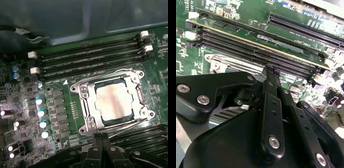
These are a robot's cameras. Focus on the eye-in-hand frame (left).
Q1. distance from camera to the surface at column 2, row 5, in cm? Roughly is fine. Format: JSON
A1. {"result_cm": 12}

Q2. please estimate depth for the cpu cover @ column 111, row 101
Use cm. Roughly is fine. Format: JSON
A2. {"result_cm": 17}

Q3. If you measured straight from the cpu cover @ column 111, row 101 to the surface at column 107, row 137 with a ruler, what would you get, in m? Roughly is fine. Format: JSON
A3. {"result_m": 0.05}

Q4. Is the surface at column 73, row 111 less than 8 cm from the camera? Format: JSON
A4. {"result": false}

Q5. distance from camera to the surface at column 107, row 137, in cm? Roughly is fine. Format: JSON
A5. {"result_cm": 14}

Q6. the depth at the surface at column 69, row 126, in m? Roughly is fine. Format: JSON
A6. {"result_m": 0.18}

